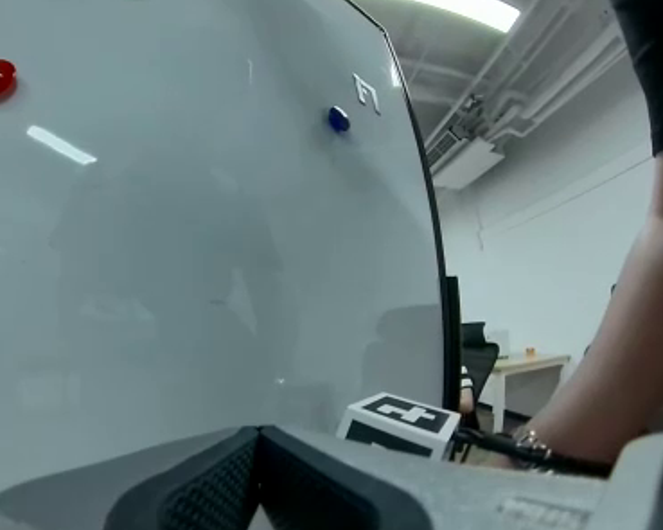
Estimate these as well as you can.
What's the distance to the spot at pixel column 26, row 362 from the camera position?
Roughly 0.07 metres
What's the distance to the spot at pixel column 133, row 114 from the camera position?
Roughly 0.14 metres
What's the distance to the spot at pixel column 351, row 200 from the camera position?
Roughly 0.29 metres
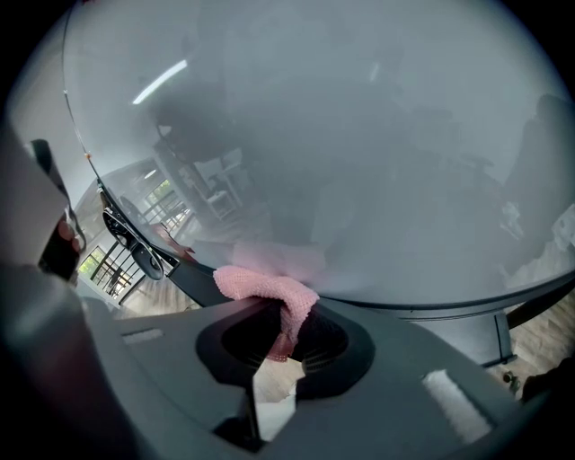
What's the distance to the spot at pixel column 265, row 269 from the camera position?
Roughly 0.11 metres
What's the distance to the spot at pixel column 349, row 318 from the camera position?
Roughly 0.06 metres
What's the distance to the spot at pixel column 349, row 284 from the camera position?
Roughly 0.09 metres
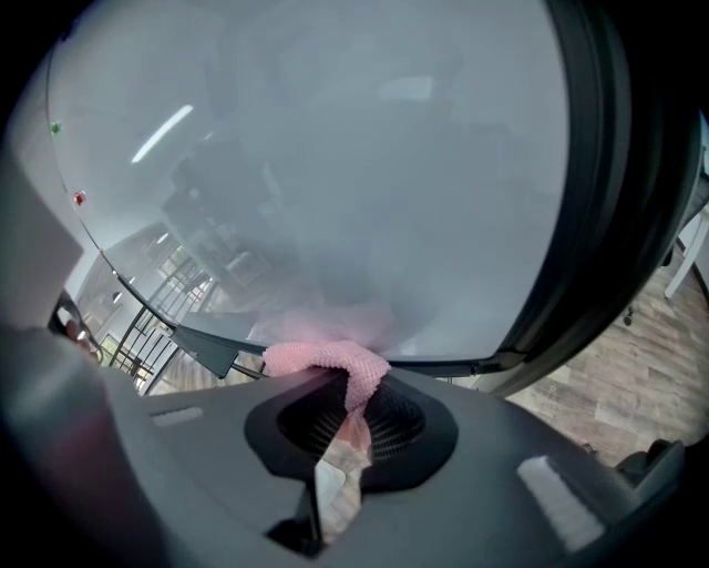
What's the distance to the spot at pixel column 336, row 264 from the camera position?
Roughly 0.06 metres
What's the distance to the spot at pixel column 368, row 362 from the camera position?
Roughly 0.09 metres
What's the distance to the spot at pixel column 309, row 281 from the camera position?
Roughly 0.07 metres
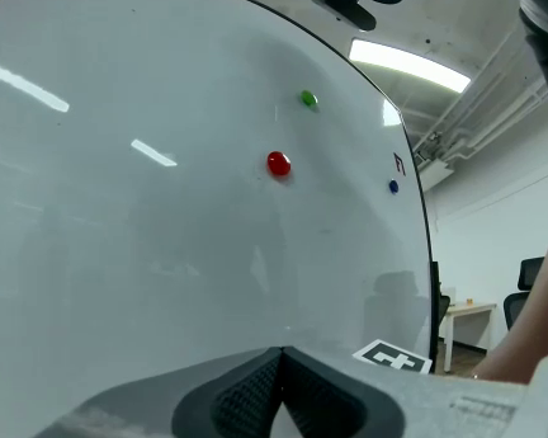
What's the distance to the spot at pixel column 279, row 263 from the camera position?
Roughly 0.19 metres
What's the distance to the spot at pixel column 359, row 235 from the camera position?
Roughly 0.28 metres
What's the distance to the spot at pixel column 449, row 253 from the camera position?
Roughly 2.46 metres
